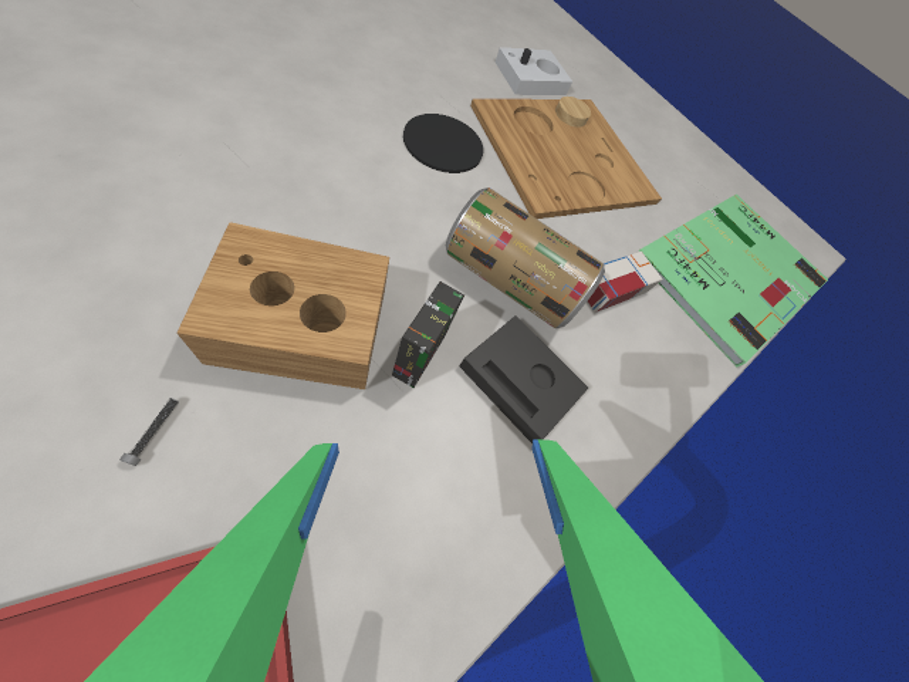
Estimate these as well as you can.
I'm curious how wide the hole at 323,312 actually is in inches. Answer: about 1 in
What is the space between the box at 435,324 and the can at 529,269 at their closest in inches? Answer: about 2 in
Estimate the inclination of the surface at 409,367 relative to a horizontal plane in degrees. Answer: about 90 degrees
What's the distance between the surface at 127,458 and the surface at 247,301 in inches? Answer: about 4 in
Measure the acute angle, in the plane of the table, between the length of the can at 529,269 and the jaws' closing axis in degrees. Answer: about 34 degrees
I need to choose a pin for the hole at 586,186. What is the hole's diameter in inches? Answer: about 2 in
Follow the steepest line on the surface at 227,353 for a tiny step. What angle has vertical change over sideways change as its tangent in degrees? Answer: about 90 degrees
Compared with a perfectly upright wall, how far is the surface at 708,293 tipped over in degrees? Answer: about 90 degrees
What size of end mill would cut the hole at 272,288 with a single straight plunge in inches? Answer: about 1 in
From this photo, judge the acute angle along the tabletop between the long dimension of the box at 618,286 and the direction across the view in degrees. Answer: about 27 degrees
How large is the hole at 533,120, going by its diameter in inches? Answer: about 2 in
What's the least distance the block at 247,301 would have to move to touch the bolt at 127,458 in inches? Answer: about 1 in
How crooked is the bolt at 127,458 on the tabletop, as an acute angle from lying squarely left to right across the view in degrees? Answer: about 72 degrees
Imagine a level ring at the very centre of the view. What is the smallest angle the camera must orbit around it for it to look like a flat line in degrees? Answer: about 60 degrees
